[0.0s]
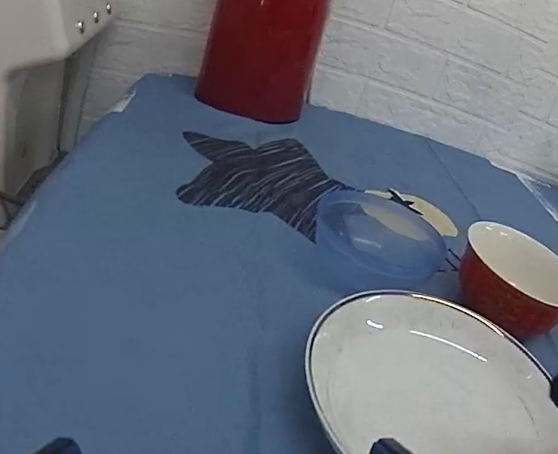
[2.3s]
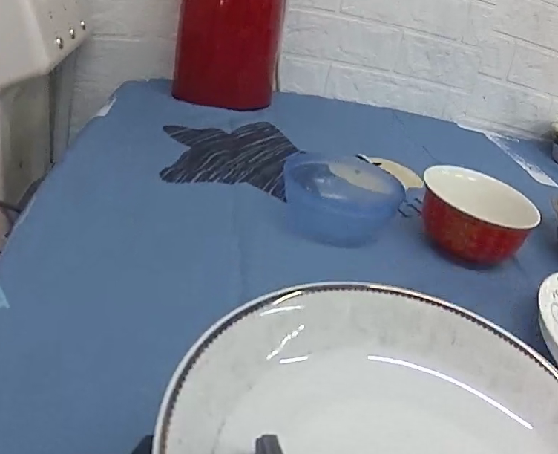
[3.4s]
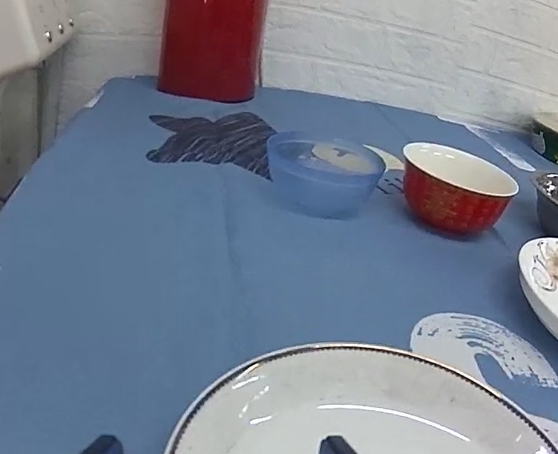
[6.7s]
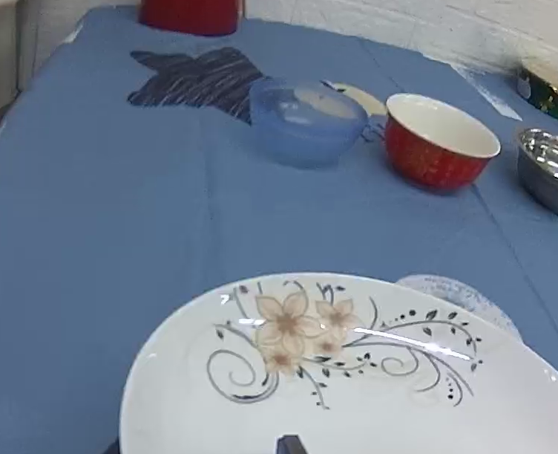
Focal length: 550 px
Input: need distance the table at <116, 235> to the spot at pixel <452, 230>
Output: 0.264 m
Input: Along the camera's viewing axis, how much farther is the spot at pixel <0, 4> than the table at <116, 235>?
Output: 0.186 m
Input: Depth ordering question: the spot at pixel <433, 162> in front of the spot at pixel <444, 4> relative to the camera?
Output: Yes
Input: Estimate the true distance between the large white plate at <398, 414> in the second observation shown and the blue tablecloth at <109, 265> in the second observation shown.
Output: 0.247 m
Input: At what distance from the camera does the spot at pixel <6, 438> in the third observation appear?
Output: 0.212 m
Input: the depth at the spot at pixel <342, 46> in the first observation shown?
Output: 0.752 m
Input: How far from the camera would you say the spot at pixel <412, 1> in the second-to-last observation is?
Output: 0.818 m
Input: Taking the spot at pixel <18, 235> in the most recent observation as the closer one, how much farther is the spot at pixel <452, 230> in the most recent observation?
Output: 0.116 m
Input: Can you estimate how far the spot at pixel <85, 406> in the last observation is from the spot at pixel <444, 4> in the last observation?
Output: 0.835 m
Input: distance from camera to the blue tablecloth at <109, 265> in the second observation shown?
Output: 0.373 m
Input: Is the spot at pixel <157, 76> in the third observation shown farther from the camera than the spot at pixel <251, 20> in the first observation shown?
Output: Yes
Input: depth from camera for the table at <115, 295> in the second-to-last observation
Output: 0.321 m
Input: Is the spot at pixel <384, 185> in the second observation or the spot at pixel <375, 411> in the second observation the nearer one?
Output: The spot at pixel <375, 411> in the second observation
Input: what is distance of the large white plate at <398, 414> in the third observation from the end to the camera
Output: 0.191 m
